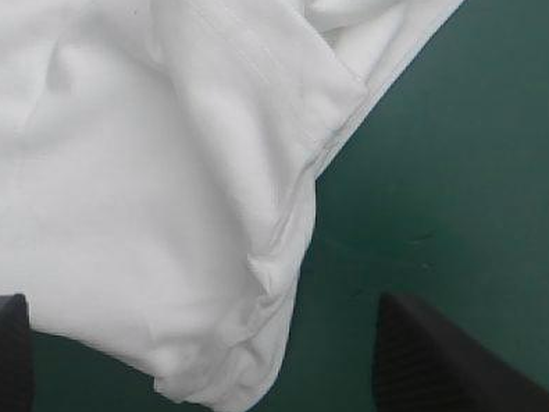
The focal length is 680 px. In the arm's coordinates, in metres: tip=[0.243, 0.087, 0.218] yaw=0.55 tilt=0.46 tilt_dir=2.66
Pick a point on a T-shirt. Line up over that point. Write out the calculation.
T-shirt: at (25, 98)
Where the gripper would land: (270, 273)
Error right in the image ≈ -0.106 m
Error up in the image ≈ 0.062 m
Image right, in the arm's axes = (cos(yaw), sin(yaw)) = (cos(0.55), sin(0.55)) = (0.853, 0.523)
Image up, in the arm's axes = (-sin(yaw), cos(yaw)) = (-0.523, 0.853)
Move = error right * image right + error up * image up = -0.106 * (0.853, 0.523) + 0.062 * (-0.523, 0.853) = (-0.123, -0.003) m
Target = tip + move = (0.243, 0.087) + (-0.123, -0.003) = (0.120, 0.084) m
Distance to move = sqrt((-0.123)^2 + (-0.003)^2) = 0.123 m
Already lined up (within 0.02 m)? 0.123 >= 0.02, so no
